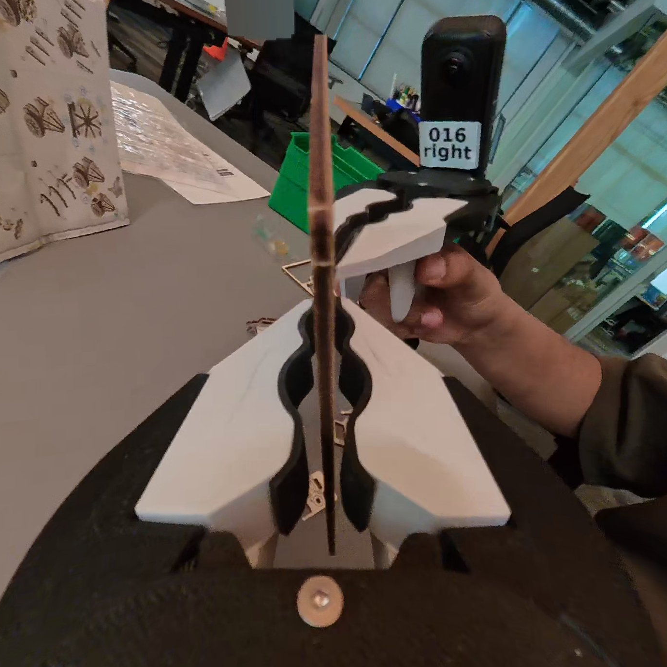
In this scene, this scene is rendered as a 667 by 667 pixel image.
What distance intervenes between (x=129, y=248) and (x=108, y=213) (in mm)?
34

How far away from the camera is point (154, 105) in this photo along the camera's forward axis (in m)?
0.604

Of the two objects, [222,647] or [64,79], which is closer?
[222,647]

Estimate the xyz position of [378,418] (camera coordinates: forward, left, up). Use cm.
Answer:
(8.3, -1.0, -1.8)

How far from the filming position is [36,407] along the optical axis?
0.195 metres

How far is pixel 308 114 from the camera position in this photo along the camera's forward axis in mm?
4548

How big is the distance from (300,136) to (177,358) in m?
0.387

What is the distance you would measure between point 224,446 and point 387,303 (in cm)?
19.9

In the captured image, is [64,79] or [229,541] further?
[64,79]

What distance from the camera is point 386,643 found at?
0.046 meters

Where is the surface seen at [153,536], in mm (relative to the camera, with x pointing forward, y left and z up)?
(60, 28, -32)

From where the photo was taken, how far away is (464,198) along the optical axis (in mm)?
218

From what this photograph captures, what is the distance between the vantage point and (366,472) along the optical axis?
0.232ft

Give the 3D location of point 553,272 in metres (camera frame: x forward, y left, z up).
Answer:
(4.206, -2.355, 0.643)

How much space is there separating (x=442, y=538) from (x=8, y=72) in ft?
1.072

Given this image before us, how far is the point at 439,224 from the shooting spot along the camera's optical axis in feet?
0.599

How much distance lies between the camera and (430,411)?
8.5 centimetres

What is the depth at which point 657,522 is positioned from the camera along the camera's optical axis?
31.2 cm

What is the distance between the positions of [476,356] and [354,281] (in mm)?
190
